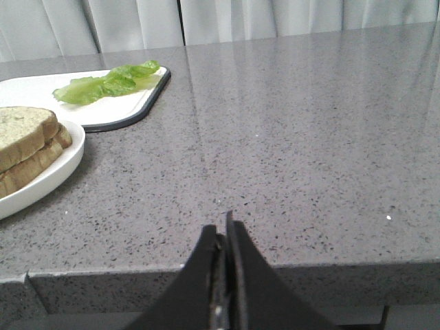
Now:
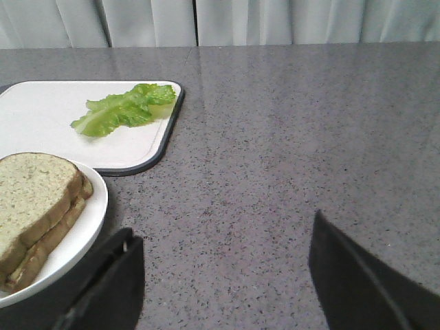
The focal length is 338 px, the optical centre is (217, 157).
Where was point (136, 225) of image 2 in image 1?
[115, 163]
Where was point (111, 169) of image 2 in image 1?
[93, 125]
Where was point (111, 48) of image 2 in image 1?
[100, 53]
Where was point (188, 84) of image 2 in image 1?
[175, 68]
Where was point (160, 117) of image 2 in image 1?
[145, 88]
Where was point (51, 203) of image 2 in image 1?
[22, 135]
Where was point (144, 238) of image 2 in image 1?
[124, 172]
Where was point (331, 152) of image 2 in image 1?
[320, 99]
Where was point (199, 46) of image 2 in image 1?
[186, 45]
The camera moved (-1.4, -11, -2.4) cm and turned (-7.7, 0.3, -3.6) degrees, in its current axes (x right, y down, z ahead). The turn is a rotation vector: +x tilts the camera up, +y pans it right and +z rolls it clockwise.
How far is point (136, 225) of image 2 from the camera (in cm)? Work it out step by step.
In image 1: (115, 163)
Lens distortion: small
With the camera's turn undone = (115, 163) rotated by (7.7, -0.3, 3.6) degrees = (114, 111)
Parallax in y = 111 − 225 = -114 px
Pixels from centre = 111 − 157 = -46 px
Depth = (focal length × move down − pixels from centre × move ahead) / parallax = (338 × (-11) − (-46) × (-2.4)) / (-114) = (-3718 − 110.4) / (-114) = -3828.4 / (-114) = 33.6 cm
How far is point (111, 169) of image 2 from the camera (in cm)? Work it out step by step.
In image 1: (93, 125)
Lens distortion: small
With the camera's turn undone = (93, 125) rotated by (7.7, -0.3, 3.6) degrees = (92, 70)
Parallax in y = 70 − 169 = -99 px
Pixels from centre = 70 − 157 = -87 px
Depth = (focal length × move down − pixels from centre × move ahead) / parallax = (338 × (-11) − (-87) × (-2.4)) / (-99) = (-3718 − 208.8) / (-99) = -3926.8 / (-99) = 39.7 cm
